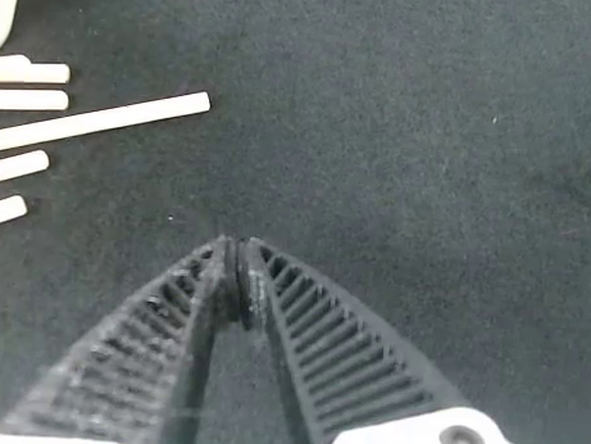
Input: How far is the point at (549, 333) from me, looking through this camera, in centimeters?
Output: 18.1cm.
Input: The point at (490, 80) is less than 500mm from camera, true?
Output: Yes.
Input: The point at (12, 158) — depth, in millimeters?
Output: 174mm.
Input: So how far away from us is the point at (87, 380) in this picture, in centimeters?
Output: 9.2cm.
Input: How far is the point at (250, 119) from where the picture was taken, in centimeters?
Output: 18.9cm.
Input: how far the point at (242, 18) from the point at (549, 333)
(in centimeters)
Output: 14.2cm.
